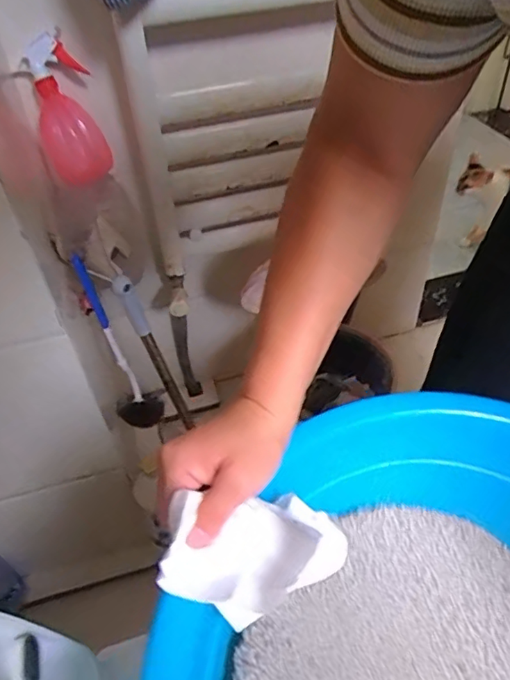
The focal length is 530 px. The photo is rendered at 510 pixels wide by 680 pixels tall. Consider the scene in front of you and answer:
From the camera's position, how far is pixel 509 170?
152.7cm

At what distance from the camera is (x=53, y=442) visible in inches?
30.09

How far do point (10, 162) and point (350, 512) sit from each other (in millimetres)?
642

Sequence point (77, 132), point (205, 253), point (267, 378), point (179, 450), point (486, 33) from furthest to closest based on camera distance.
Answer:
point (205, 253) > point (77, 132) > point (267, 378) > point (179, 450) > point (486, 33)

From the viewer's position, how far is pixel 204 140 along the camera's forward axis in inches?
32.64

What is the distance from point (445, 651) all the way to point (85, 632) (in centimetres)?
81.4

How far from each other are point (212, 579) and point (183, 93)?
0.685 meters

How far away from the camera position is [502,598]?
0.480 metres

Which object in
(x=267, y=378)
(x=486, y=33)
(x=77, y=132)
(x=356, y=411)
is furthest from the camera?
(x=77, y=132)

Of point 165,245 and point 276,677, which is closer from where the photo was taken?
point 276,677

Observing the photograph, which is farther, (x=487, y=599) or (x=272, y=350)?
(x=487, y=599)

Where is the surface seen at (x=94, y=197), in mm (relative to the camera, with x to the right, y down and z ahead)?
(-258, -228, 847)

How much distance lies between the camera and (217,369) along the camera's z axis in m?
1.272

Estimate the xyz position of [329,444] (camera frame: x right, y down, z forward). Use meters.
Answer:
(0.066, 0.093, 0.468)

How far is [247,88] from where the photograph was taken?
2.681ft

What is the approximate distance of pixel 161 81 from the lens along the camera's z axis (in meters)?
0.752

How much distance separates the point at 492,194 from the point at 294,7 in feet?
3.403

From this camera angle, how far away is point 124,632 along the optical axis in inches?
41.03

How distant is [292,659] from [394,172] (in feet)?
1.219

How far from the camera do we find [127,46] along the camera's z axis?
2.286 feet

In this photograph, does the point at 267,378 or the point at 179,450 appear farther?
the point at 267,378

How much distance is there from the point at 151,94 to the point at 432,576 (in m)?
0.698

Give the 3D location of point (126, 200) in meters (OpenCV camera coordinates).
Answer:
(-0.217, -0.236, 0.896)
